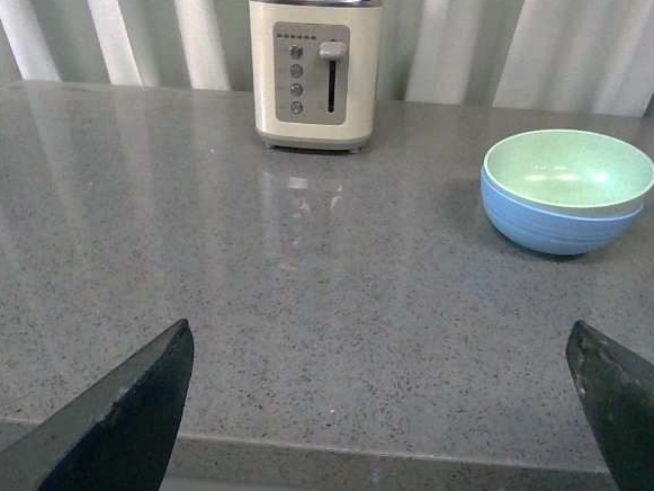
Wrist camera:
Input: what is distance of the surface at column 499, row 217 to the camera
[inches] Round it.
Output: 16 in.
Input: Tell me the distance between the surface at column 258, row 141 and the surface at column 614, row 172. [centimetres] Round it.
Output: 42 cm.
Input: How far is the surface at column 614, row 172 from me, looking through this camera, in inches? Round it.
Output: 16 in.
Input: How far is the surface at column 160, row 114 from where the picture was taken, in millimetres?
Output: 705 mm.
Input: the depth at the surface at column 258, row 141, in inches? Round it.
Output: 24 in.
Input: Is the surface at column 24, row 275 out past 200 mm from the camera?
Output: Yes.
